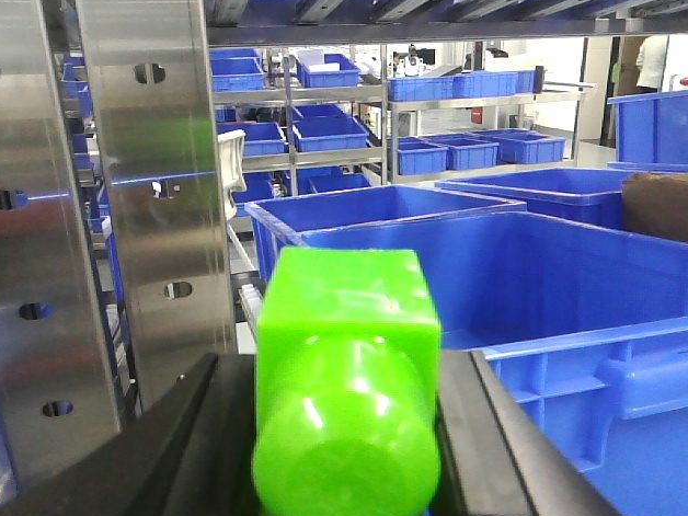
I want the one farther from the camera, the bright green block at (346, 367) or the large blue bin at (511, 279). The large blue bin
How far does the spot at (205, 451) lie from the point of view of this shot? 8.5 centimeters
how much deeper in the frame is the spot at (658, 21) than the spot at (651, 194) 34.1 centimeters
Find the distance between the perforated steel post at (150, 181) and the camera. 23.2 centimeters
the camera and the spot at (543, 201) less than 200 centimeters apart? Yes
Please report the distance between the lens and the spot at (353, 237). 66.3 centimeters
How far back from the lens is the spot at (337, 312)? 8.8 centimeters
What distance is the spot at (184, 14) from the camera at? 21.8 centimeters
